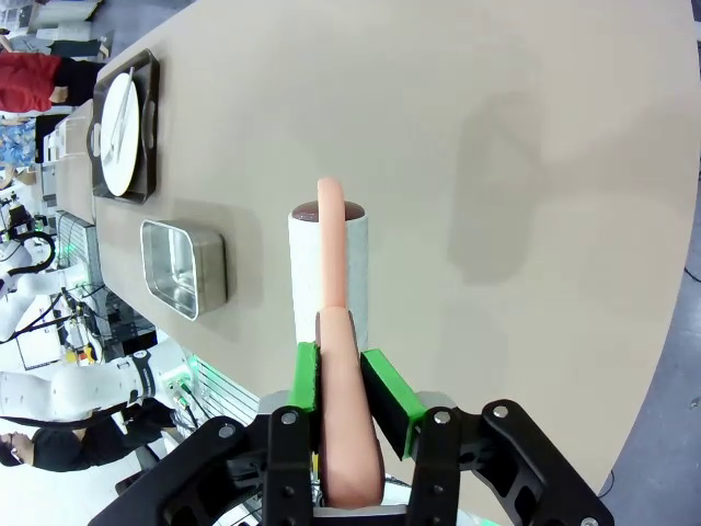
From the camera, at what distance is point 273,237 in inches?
18.11

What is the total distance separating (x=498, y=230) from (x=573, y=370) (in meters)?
0.128

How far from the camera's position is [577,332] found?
0.268 meters

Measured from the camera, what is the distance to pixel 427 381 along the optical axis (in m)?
0.363

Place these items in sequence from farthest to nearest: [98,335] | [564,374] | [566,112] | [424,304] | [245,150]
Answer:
[98,335] > [245,150] > [424,304] > [564,374] > [566,112]

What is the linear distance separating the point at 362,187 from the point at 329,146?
59mm

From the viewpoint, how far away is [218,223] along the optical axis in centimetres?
52.7

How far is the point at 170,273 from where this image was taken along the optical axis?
62.9 cm

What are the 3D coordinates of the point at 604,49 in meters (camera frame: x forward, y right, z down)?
(0.213, 0.180, -0.158)

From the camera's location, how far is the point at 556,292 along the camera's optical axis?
27.4 centimetres

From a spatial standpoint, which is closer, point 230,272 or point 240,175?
point 240,175

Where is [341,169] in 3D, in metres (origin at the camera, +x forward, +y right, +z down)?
(0.379, -0.012, -0.099)

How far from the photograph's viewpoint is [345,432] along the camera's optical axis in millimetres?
107

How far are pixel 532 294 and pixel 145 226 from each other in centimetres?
56.3

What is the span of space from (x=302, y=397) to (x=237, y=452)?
0.089 ft

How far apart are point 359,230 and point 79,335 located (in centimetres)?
258.2

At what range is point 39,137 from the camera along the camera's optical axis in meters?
2.133

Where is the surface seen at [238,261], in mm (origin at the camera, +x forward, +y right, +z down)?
(513, -154, -12)

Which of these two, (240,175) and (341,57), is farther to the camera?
(240,175)

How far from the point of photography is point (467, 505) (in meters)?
0.360

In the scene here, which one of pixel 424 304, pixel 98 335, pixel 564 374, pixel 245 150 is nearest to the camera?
pixel 564 374

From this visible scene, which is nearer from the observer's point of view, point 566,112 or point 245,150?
point 566,112

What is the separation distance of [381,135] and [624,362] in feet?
0.921
